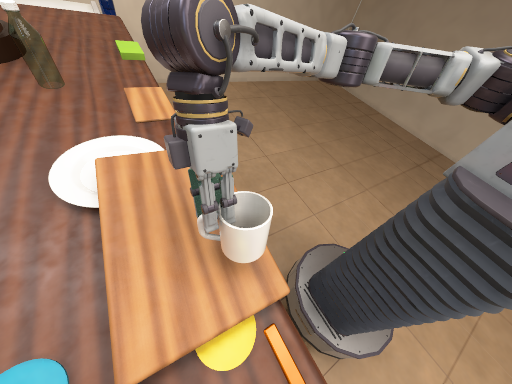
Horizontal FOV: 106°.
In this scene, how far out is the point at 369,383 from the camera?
1.086 meters

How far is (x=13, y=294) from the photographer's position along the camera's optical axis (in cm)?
31.9

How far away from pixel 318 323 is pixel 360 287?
377 mm

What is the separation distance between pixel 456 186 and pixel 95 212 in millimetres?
829

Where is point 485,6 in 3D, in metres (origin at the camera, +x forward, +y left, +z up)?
(2.436, -2.864, 2.315)

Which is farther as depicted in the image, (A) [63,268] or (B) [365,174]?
(B) [365,174]

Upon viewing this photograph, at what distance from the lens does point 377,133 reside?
3.155m

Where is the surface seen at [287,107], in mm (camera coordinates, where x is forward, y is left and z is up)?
(3082, -497, 1334)

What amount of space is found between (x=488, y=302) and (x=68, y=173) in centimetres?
104.4

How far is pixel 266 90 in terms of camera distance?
3.332m

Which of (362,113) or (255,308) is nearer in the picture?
(255,308)

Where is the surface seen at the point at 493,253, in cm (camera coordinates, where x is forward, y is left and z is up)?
(42.2, -51.3, -13.3)

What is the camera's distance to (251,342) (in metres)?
0.340

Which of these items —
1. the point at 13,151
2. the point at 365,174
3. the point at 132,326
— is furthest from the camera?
the point at 365,174

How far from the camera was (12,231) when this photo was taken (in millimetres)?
377

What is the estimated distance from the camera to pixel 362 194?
2108 millimetres

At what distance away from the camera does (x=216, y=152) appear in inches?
9.13

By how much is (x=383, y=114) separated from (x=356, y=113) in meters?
0.666

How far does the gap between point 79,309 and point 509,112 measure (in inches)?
36.92

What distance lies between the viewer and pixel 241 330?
345mm

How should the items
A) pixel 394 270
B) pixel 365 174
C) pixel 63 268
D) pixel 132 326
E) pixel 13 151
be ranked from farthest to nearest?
pixel 365 174 → pixel 394 270 → pixel 13 151 → pixel 63 268 → pixel 132 326

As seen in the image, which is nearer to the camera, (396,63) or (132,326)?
(132,326)

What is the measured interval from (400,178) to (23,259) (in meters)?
3.088
